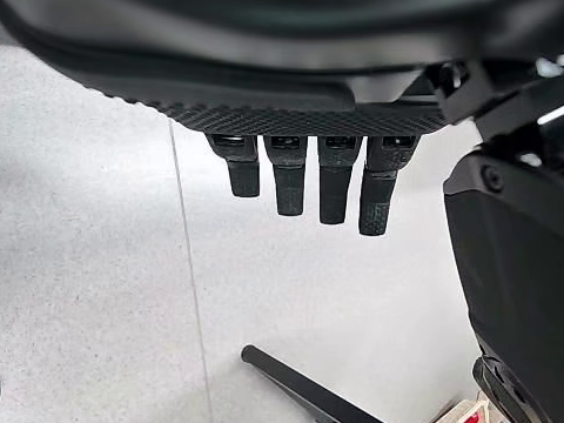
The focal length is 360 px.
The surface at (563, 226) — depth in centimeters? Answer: 5.4
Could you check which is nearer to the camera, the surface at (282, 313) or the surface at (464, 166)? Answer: surface at (464, 166)
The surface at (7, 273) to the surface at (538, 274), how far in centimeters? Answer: 53.3
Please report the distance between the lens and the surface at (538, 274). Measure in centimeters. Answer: 6.1
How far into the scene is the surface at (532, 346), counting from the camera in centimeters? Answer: 6.7
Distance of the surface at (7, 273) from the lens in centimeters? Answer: 43.9
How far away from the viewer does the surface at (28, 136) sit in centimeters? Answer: 44.9
